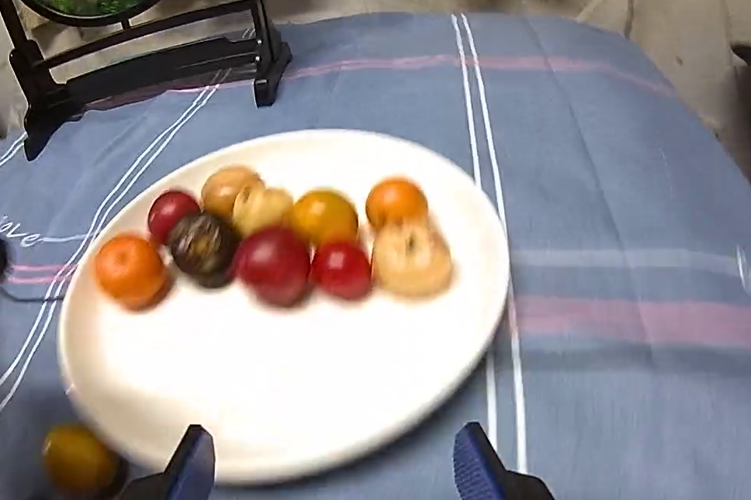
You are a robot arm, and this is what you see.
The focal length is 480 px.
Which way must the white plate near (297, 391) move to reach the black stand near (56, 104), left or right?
Left
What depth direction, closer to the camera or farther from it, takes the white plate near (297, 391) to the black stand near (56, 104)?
Farther
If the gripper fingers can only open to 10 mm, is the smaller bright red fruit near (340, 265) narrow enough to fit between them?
Nope
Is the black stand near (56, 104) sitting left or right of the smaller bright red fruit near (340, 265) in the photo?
Left
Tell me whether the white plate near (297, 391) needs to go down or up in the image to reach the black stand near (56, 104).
Up
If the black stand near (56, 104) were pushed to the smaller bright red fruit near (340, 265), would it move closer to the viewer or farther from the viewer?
Closer
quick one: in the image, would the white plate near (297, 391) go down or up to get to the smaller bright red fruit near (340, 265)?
Up
